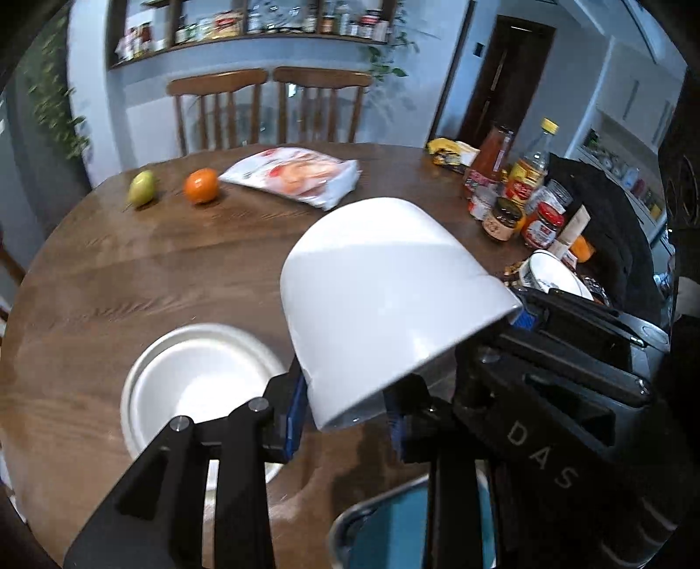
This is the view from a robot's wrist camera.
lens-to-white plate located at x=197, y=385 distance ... 20.1 centimetres
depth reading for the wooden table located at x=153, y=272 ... 28.4 centimetres
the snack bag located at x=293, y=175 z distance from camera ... 37.6 centimetres
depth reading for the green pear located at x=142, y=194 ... 33.4 centimetres
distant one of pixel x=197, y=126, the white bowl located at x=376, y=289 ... Pixel x=197, y=126
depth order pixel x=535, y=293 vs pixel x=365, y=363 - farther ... Pixel x=535, y=293
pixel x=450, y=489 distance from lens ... 4.6 centimetres
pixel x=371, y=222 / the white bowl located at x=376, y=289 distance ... 2.8 centimetres
